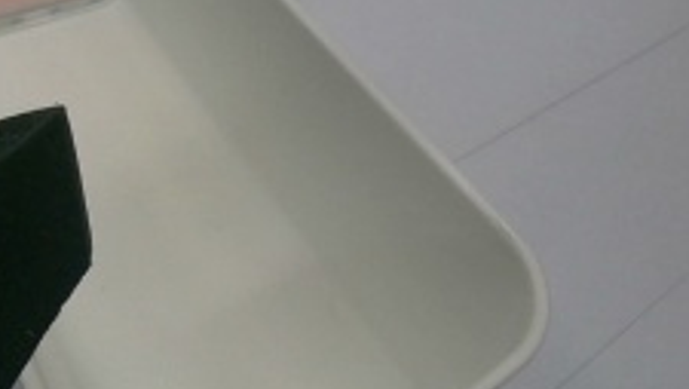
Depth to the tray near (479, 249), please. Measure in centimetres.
About 15.3cm.
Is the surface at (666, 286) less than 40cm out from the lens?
Yes
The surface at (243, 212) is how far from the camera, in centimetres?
25.0cm from the camera.
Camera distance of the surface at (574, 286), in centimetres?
Approximately 24.9cm.
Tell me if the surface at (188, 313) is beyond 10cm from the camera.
Yes
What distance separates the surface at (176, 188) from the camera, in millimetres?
252mm from the camera.
